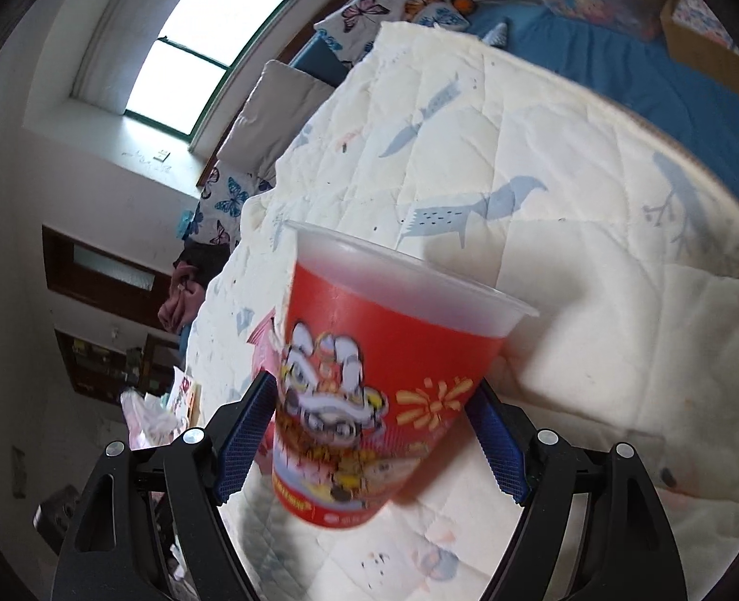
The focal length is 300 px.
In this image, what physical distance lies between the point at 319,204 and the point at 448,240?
0.18 metres

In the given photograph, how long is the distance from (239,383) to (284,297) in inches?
5.19

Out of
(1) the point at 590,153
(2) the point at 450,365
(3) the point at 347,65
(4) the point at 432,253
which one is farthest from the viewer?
(3) the point at 347,65

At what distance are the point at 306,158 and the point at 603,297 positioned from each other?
365 millimetres

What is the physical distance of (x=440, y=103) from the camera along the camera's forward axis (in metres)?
0.20

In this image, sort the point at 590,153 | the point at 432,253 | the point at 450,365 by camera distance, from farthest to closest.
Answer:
the point at 432,253, the point at 590,153, the point at 450,365

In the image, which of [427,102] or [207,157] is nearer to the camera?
[427,102]

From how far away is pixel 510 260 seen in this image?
0.422ft

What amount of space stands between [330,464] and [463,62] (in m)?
0.29

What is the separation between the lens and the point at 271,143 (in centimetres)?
123.3

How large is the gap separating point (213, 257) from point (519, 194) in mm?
1821

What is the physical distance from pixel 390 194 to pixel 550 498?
0.21 metres

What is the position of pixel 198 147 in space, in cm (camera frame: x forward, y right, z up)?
(182.8, -133.9, 119.0)

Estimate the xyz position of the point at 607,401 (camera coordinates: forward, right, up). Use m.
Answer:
(0.080, 0.088, -0.038)

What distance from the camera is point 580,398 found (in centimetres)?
8.9

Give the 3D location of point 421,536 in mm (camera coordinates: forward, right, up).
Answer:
(115, 26, -119)

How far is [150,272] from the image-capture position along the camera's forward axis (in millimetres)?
1945

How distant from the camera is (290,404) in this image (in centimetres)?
9.8

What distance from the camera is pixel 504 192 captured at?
0.456ft

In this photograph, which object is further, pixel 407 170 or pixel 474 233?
pixel 407 170

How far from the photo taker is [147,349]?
2.34 metres

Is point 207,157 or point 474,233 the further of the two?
point 207,157

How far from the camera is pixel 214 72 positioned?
1.51m
